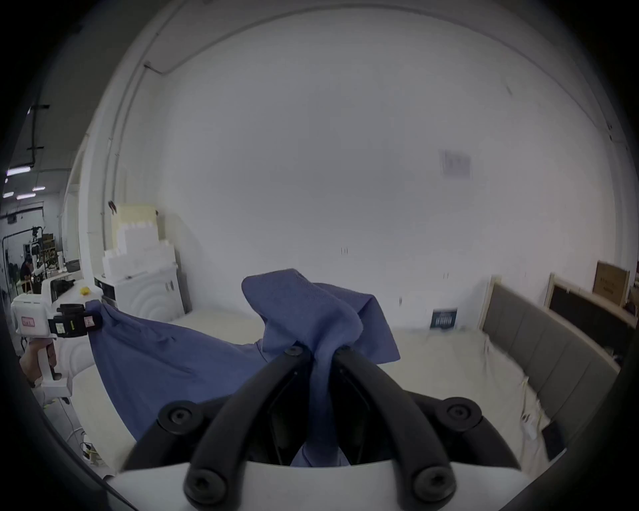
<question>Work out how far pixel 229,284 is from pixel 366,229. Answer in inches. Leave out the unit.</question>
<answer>39.1</answer>
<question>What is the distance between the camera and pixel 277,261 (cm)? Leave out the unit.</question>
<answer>114.3</answer>
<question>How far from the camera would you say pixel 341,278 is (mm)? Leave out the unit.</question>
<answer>1082</answer>
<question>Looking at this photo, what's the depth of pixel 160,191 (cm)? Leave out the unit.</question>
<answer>127.3</answer>
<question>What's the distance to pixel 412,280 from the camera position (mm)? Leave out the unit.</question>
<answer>1005</answer>
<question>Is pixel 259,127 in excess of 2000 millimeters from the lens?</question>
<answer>no</answer>
